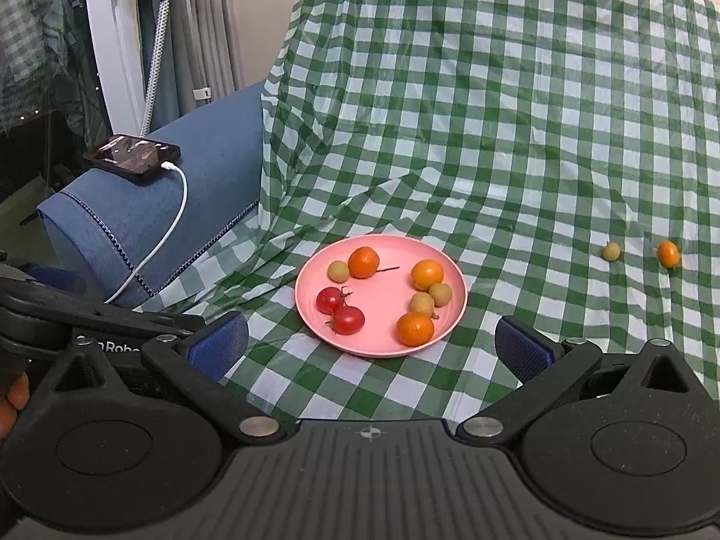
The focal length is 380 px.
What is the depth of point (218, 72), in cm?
103.9
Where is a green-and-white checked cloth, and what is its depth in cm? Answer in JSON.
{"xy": [518, 114], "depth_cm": 64.1}
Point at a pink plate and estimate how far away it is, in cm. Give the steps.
Position in the image: (382, 295)
Edge pixels: (295, 295), (466, 295)
Size in pixels = 466 - 295 = 171 px
Actual size: about 19.9 cm
Distance = focal length * actual size / size in pixels = 380 * 19.9 / 171 = 44.2 cm
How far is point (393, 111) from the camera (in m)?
0.72
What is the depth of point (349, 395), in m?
0.35
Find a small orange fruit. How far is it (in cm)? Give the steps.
Position in the image: (363, 263)
Edge pixels: (347, 262), (379, 262)
Size in pixels = 379 - 347 = 32 px
Actual size: about 4.0 cm
Distance = focal length * actual size / size in pixels = 380 * 4.0 / 32 = 47.5 cm
